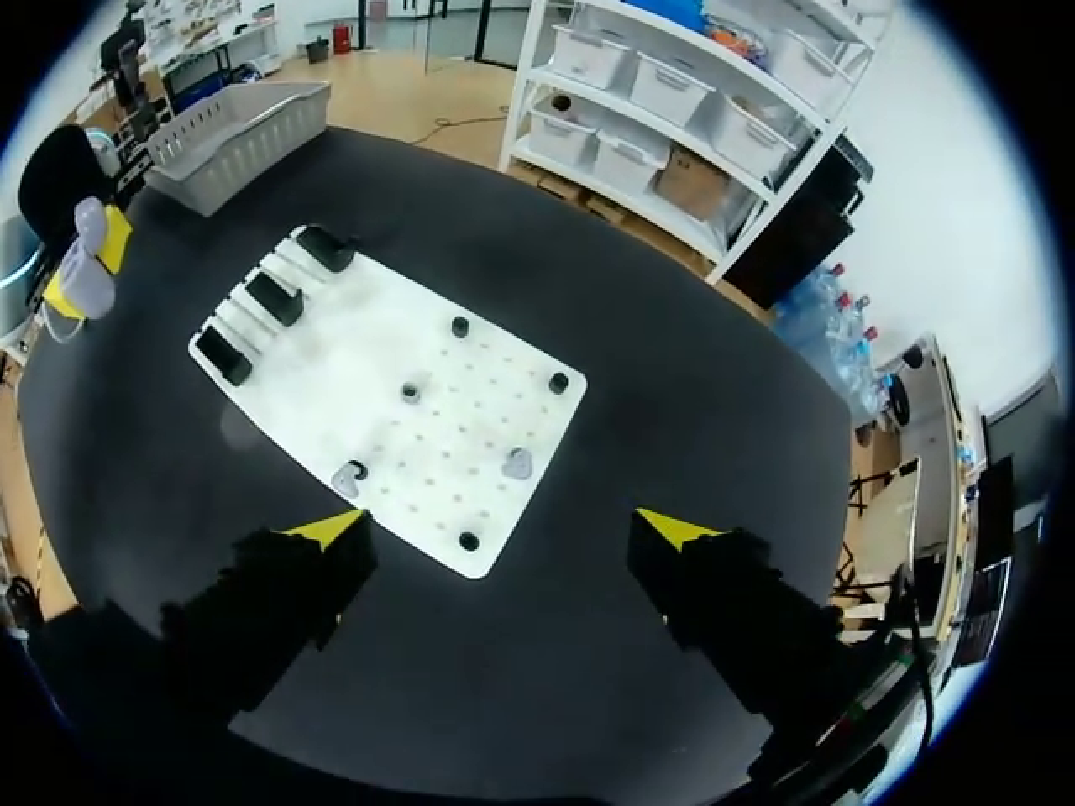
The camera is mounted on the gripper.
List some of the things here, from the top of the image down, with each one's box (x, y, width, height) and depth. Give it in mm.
1. white metal shelf: [529, 65, 245, 138]; 960 mm
2. white storage bin: [711, 94, 85, 86]; 826 mm
3. white storage bin: [531, 97, 65, 68]; 1227 mm
4. white storage bin: [593, 128, 77, 67]; 1183 mm
5. white metal shelf: [512, 136, 214, 126]; 1356 mm
6. cardboard box: [655, 144, 74, 76]; 1243 mm
7. cardboard box: [586, 195, 46, 32]; 1427 mm
8. white perforated board: [188, 228, 398, 351]; 224 mm
9. gray heart-shaped piece: [502, 448, 30, 32]; 208 mm

